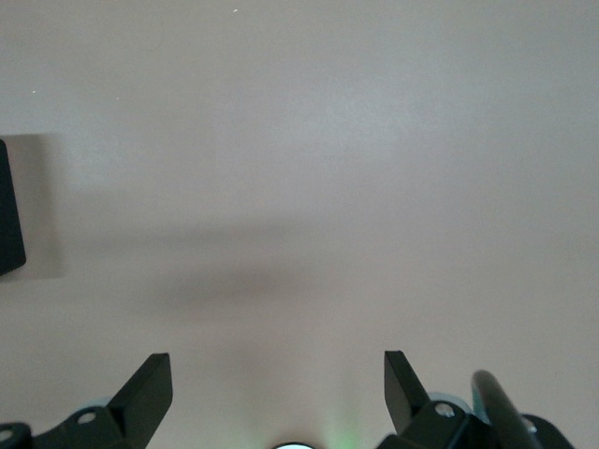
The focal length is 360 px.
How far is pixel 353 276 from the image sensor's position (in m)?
0.653

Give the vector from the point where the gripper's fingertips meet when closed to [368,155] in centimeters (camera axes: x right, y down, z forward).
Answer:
(12.4, -18.0, 45.4)

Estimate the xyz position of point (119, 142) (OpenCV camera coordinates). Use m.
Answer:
(-0.313, -0.143, 0.617)

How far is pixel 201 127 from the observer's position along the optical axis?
612 millimetres

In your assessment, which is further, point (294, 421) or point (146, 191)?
point (294, 421)

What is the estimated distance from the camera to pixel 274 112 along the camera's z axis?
60.7cm

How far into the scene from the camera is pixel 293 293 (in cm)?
65.9

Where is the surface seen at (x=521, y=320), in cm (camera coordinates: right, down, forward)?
(40.7, 17.5, 66.4)

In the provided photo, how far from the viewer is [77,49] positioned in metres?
0.592

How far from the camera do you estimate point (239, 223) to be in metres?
0.638

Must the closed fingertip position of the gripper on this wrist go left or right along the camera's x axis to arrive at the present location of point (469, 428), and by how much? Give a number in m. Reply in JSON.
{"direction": "right", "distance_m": 0.056}

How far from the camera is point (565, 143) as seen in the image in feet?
2.005

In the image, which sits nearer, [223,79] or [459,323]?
[223,79]

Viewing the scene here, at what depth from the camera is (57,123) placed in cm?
61.2

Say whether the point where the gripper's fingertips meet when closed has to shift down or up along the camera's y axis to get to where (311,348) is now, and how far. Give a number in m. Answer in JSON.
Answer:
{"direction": "down", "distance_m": 0.169}

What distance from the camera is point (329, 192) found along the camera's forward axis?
629 mm

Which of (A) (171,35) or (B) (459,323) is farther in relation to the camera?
(B) (459,323)

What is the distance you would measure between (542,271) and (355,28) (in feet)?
1.760

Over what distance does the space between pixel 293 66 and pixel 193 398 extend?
2.090ft

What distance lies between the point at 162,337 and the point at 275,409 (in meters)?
0.258

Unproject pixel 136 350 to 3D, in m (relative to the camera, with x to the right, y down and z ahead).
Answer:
(-0.313, 0.235, 0.680)

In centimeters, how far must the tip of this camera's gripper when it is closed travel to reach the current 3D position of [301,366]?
55.8

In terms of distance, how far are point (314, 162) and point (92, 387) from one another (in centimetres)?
60.5

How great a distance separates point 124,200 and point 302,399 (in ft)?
1.630

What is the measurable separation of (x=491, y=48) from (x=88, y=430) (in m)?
0.704
